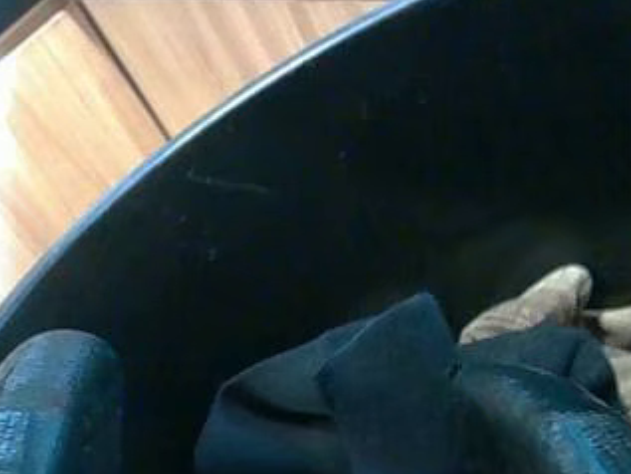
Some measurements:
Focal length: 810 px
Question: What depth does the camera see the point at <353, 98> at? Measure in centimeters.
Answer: It's about 26.5 centimeters away.

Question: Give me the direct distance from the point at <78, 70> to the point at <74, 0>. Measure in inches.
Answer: Straight line: 3.5 inches.

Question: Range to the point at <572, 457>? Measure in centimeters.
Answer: Around 7.3 centimeters.

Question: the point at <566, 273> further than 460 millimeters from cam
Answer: No

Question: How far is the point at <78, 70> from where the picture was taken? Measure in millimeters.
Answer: Approximately 1017 millimeters.

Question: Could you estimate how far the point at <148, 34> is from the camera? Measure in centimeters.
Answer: 92.4 centimeters.

